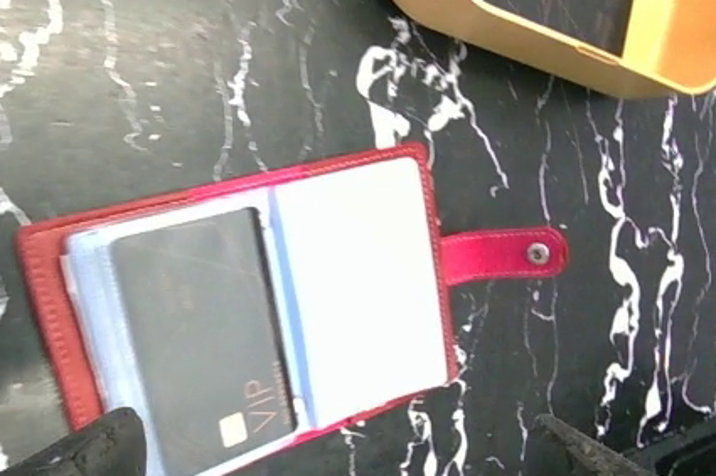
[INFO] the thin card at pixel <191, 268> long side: 84 mm
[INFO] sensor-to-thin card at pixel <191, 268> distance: 239 mm
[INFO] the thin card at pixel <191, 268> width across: 51 mm
